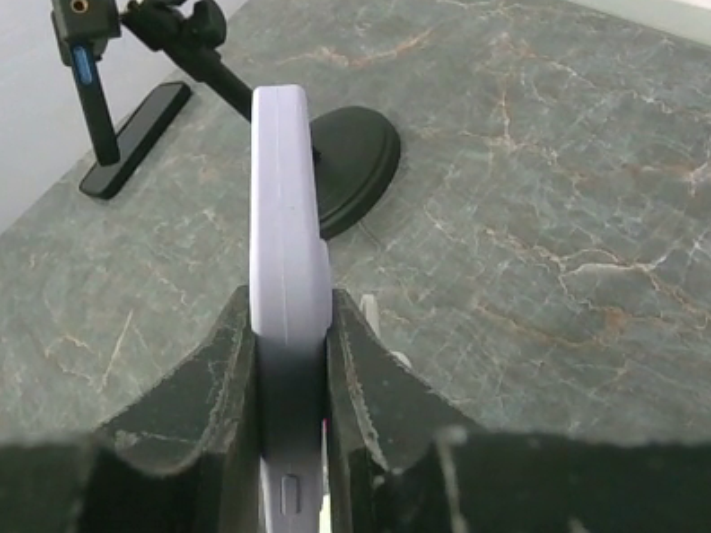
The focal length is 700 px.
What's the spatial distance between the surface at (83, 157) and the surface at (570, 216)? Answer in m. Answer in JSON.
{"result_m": 0.626}
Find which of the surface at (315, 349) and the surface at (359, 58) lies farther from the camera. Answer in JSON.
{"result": "surface at (359, 58)"}
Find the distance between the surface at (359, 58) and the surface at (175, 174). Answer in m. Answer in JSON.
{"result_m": 0.202}
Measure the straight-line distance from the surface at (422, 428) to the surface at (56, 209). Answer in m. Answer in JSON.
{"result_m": 0.754}
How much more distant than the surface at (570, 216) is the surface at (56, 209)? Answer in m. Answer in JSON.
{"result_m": 0.401}
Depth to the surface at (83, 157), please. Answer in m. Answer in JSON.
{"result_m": 0.797}
